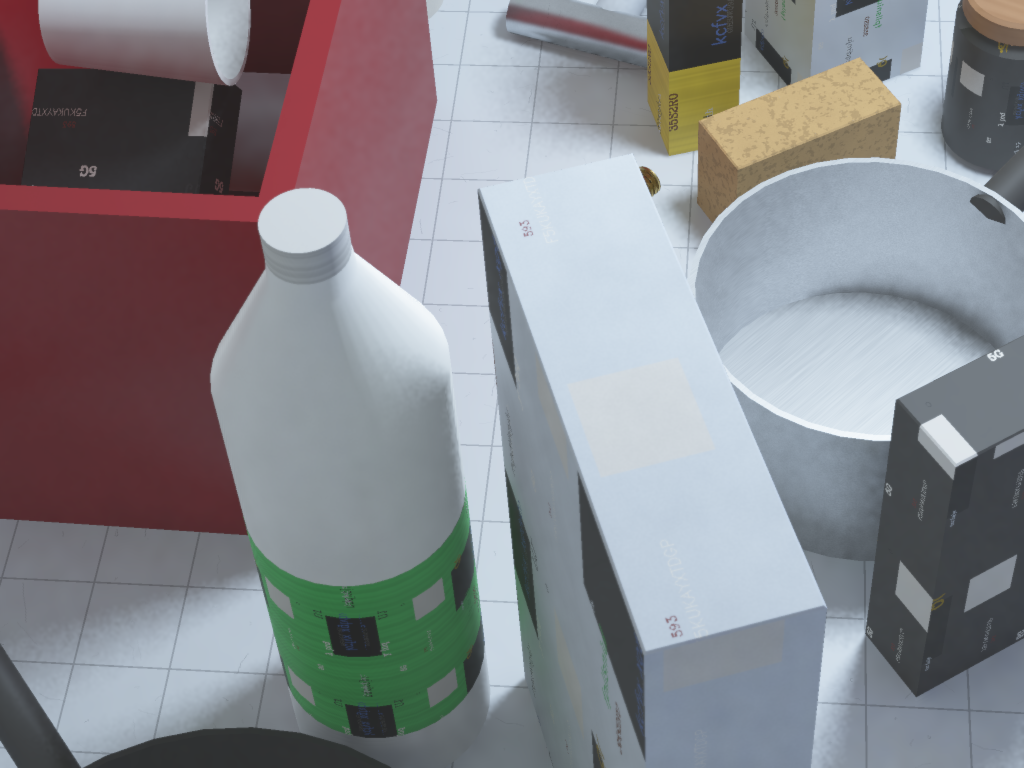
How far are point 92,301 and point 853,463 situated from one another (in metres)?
0.334

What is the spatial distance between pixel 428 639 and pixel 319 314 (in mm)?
182

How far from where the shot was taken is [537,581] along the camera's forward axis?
2.752ft

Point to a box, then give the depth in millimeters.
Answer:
(795, 132), 1100 millimeters

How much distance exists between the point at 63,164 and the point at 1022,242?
45.2 centimetres

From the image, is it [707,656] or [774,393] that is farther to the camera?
[774,393]

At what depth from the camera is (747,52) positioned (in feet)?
4.033

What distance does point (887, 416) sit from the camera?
105.7cm

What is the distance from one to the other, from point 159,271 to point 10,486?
0.621ft

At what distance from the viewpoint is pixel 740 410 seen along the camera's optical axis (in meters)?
0.670

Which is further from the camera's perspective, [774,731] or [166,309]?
[166,309]

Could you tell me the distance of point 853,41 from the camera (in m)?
1.172

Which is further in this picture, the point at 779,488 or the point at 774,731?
the point at 779,488

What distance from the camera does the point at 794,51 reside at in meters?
1.183

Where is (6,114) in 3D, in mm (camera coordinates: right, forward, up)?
(-248, 1073, 132)

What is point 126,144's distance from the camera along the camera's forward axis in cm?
102.8

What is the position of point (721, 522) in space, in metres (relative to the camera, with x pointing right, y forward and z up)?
(0.062, 0.644, -0.041)

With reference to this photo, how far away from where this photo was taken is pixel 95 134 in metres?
1.034
